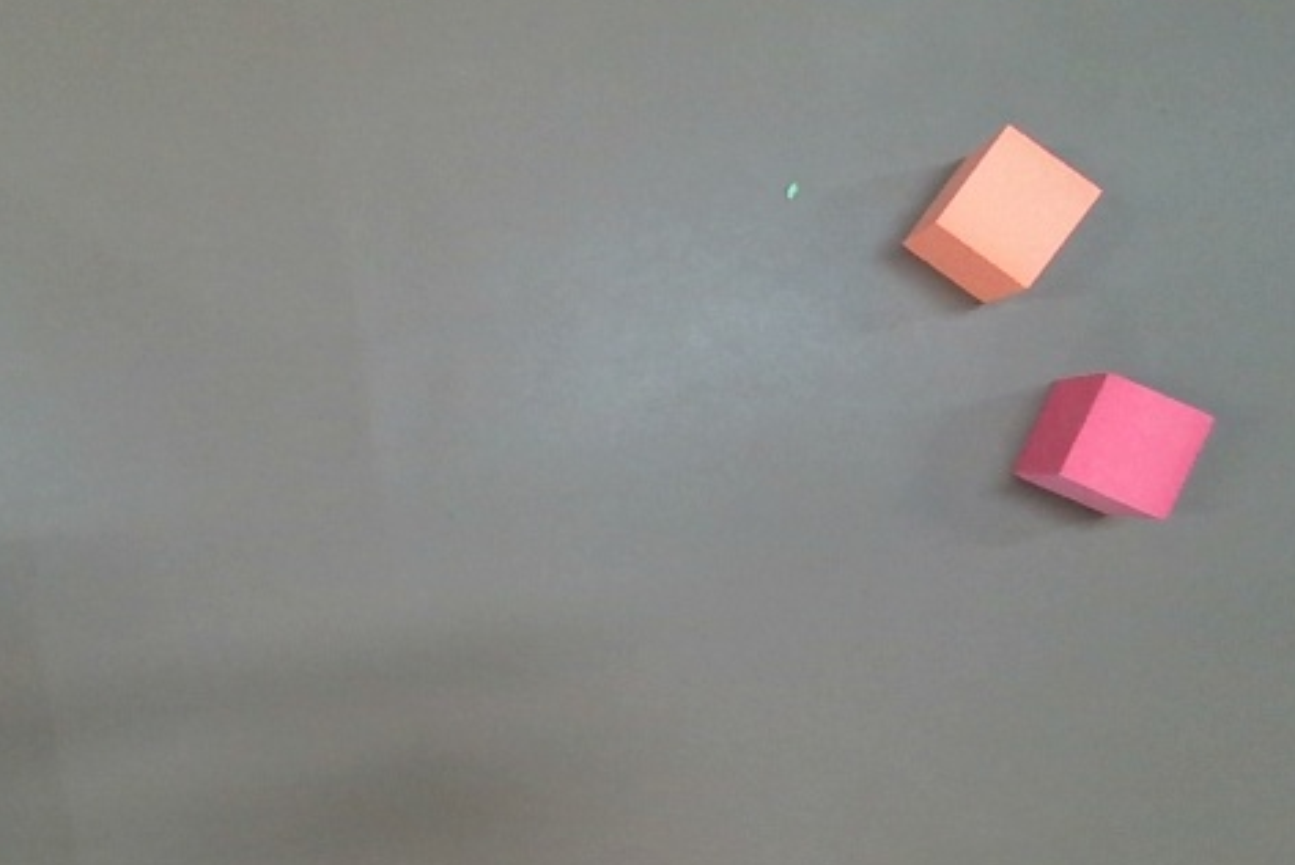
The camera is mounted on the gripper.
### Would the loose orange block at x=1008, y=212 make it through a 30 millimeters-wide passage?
No.

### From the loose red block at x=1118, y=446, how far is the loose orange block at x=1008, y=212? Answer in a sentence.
That's roughly 137 millimeters.

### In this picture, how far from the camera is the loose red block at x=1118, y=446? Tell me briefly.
Approximately 559 millimeters.

